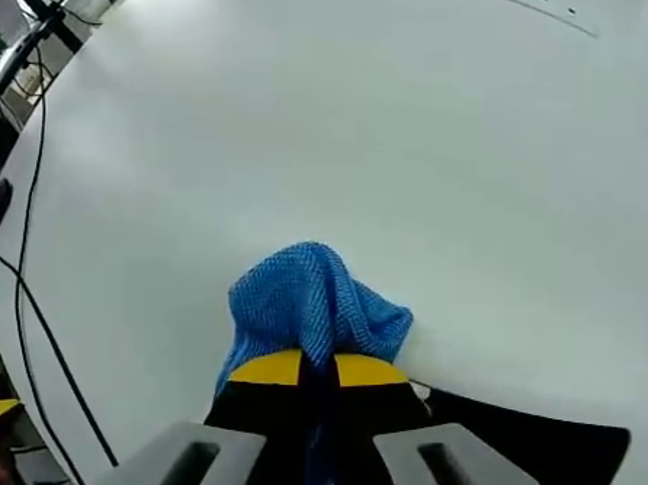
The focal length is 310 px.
<question>Of point (512,291) and point (265,188), which is a longer way from the camera?
[A] point (265,188)
[B] point (512,291)</question>
<answer>[A] point (265,188)</answer>
<question>Work out whether the blue cloth at (314,305) or point (73,272) is the more distant one.
[A] the blue cloth at (314,305)
[B] point (73,272)</question>
<answer>[B] point (73,272)</answer>
<question>How far is it from the blue cloth at (314,305) over to point (410,54)?
[A] 8cm
[B] 18cm
[C] 12cm</question>
<answer>[B] 18cm</answer>
<question>I'm wondering how far point (265,188) is from point (512,291).
[A] 7cm
[B] 14cm</question>
<answer>[B] 14cm</answer>
<question>the depth at point (225,6)?
[A] 48cm
[B] 25cm</question>
<answer>[B] 25cm</answer>
<question>What's the depth to point (231,34)?
[A] 23cm
[B] 42cm
[C] 7cm
[D] 12cm</question>
<answer>[A] 23cm</answer>
